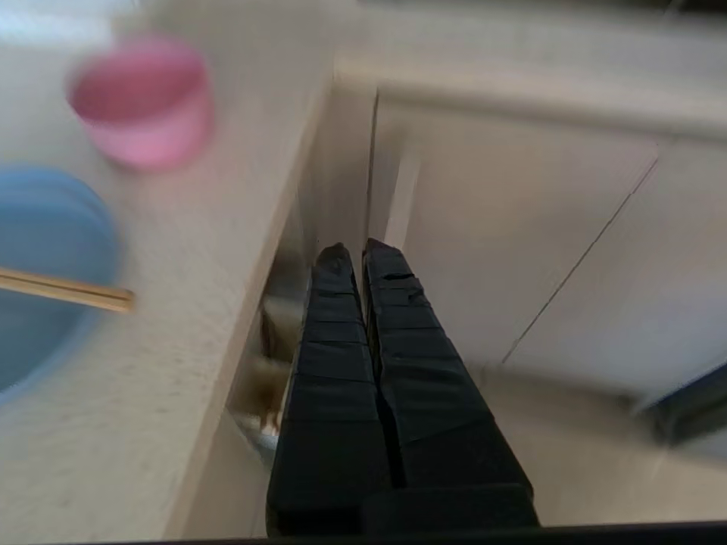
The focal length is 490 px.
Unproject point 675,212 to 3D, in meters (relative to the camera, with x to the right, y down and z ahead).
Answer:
(0.374, -0.072, 0.630)

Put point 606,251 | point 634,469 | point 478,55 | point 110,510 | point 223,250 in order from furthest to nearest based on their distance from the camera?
point 634,469 → point 606,251 → point 478,55 → point 223,250 → point 110,510

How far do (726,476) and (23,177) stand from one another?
1.329 m

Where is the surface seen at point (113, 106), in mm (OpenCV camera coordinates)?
(-227, -151, 429)

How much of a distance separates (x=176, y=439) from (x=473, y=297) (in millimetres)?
656

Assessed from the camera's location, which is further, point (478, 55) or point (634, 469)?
point (634, 469)

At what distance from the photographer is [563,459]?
3.486ft

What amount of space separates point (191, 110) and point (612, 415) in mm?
1090

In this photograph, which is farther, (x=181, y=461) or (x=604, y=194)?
(x=604, y=194)

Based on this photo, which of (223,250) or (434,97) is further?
(434,97)

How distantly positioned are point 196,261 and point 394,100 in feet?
1.008

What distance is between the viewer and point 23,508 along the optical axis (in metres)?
0.271

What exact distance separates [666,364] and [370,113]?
2.455 feet

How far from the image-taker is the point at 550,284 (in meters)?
0.799

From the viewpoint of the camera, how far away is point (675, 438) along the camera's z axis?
1.093 meters

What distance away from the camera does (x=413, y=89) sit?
52.8 centimetres

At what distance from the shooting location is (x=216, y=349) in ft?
1.087

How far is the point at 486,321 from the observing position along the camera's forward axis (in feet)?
3.066

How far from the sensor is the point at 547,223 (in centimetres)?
68.3

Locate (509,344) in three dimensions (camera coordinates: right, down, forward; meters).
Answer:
(0.284, 0.144, 1.002)

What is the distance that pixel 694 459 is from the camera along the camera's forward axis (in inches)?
42.90

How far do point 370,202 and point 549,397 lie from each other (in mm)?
695

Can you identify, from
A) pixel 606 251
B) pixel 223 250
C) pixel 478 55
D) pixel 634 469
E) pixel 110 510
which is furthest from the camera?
pixel 634 469
